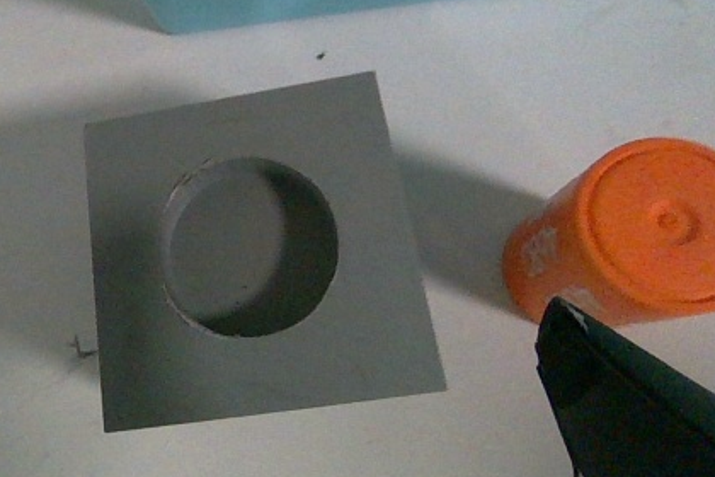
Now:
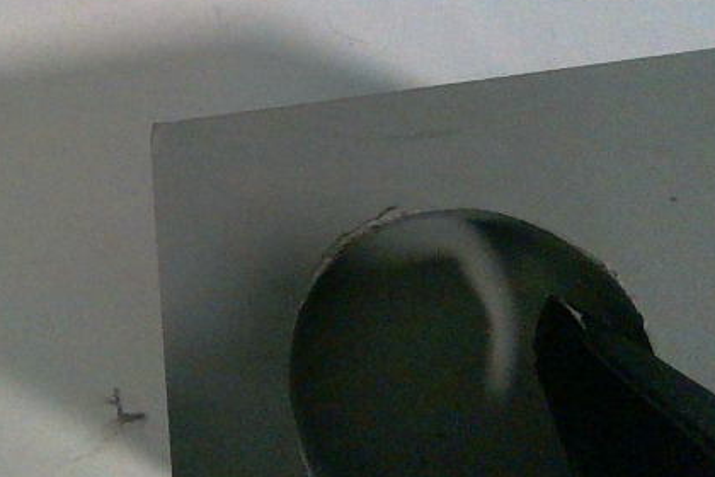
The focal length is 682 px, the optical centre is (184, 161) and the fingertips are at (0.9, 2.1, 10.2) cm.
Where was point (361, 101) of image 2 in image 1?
[195, 106]
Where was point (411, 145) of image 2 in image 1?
[219, 126]
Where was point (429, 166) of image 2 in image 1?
[230, 136]
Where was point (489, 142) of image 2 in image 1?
[258, 122]
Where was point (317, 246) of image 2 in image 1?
[172, 180]
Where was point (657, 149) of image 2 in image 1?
[340, 121]
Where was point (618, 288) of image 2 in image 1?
[318, 190]
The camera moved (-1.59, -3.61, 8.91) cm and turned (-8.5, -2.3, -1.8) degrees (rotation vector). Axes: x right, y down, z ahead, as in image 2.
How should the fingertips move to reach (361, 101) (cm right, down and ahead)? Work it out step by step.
Same point in image 1: (195, 106)
Lens distortion: small
With the camera's turn undone = (195, 106) rotated by (8.5, 2.3, 1.8) degrees = (226, 3)
Shift in x = 226 − 361 = -135 px
Pixels from centre = 226 − 184 = 42 px
Depth = (focal length × move right − pixels from centre × move ahead) / shift = (682 × (-1.59) − 42 × 8.91) / (-135) = (-1084.38 − 374.22) / (-135) = -1458.6 / (-135) = 10.8 cm
Right of the camera = (x − centre x) × depth / focal length = (361 − 184) × 10.8 / 682 = 2.8 cm
Down from the camera = (y − centre y) × depth / focal length = (101 − 161) × 10.8 / 682 = -1.0 cm
Offset = (right, down, depth) − fingertips = (2.8, -1.0, 10.8) − (0.9, 2.1, 10.2) = (1.9, -3.1, 0.6) cm
If I closed now, would that point be between the fingertips? no
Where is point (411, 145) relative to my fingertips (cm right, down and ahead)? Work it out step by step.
Same point in image 1: (219, 126)
Lens distortion: small
With the camera's turn undone = (219, 126) rotated by (8.5, 2.3, 1.8) degrees = (250, 24)
Shift in x = 250 − 411 = -161 px
Pixels from centre = 250 − 184 = 66 px
Depth = (focal length × move right − pixels from centre × move ahead) / shift = (682 × (-1.59) − 66 × 8.91) / (-161) = (-1084.38 − 588.06) / (-161) = -1672.44 / (-161) = 10.4 cm
Right of the camera = (x − centre x) × depth / focal length = (411 − 184) × 10.4 / 682 = 3.5 cm
Down from the camera = (y − centre y) × depth / focal length = (145 − 161) × 10.4 / 682 = -0.2 cm
Offset = (right, down, depth) − fingertips = (3.5, -0.2, 10.4) − (0.9, 2.1, 10.2) = (2.6, -2.3, 0.2) cm
If I closed now, would that point be between the fingertips? no
